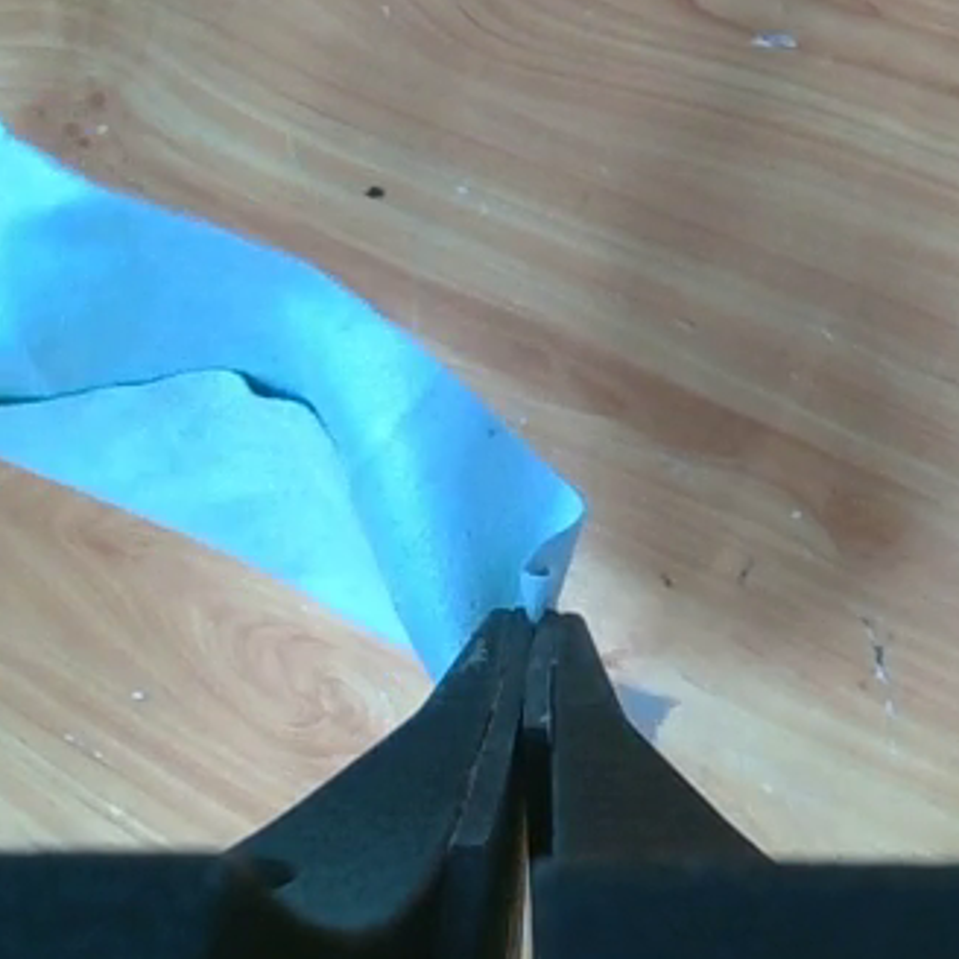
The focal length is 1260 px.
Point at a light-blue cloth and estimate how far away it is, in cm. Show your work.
Position in the image: (130, 352)
Edge pixels: (123, 508), (250, 244)
Size in pixels = sqrt((250 - 123)^2 + (508 - 244)^2) = 293 px
Actual size: about 3.8 cm
Depth = focal length * actual size / size in pixels = 1260 * 3.8 / 293 = 16.3 cm
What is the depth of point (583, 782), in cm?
9.3
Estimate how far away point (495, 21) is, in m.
0.299
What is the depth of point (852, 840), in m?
0.281
